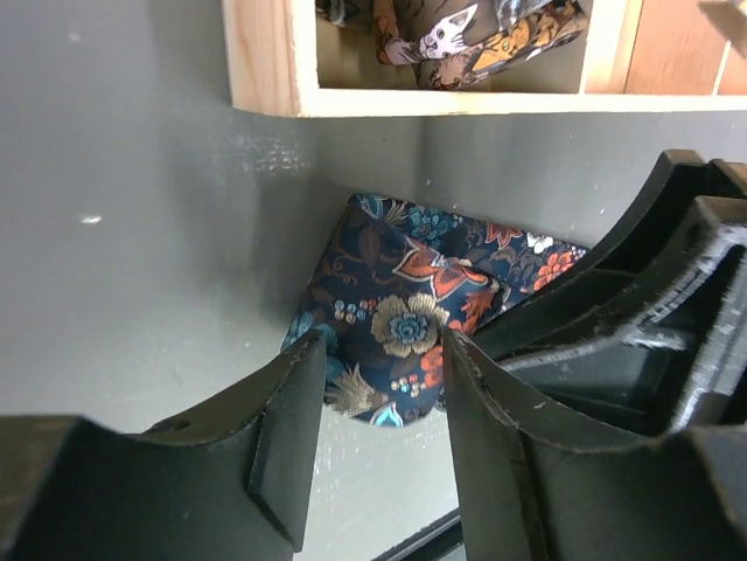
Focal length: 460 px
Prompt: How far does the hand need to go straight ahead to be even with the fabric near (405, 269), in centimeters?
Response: 2.1 centimeters

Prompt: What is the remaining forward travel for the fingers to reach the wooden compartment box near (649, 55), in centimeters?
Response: 16.8 centimeters

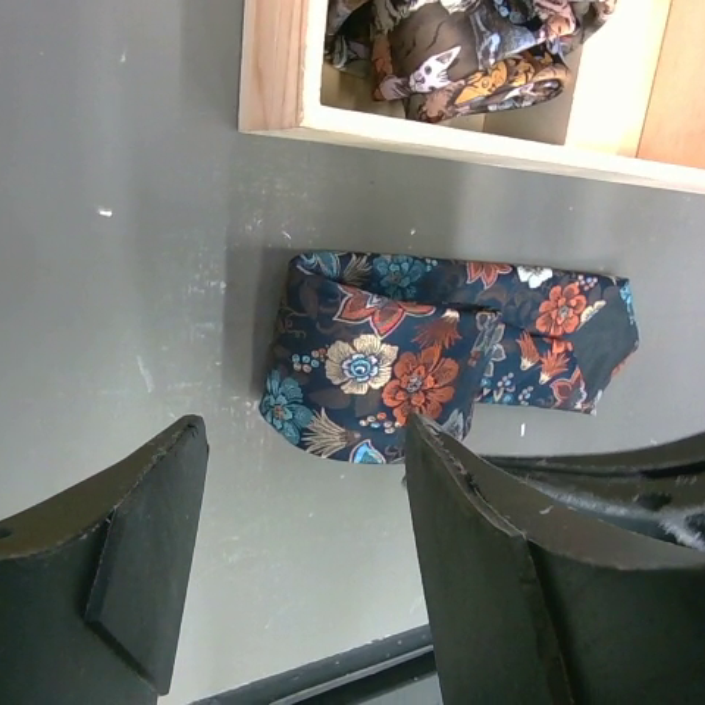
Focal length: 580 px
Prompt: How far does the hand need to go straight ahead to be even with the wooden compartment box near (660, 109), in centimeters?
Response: 20.0 centimeters

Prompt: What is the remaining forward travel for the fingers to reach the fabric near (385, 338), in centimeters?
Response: 5.0 centimeters

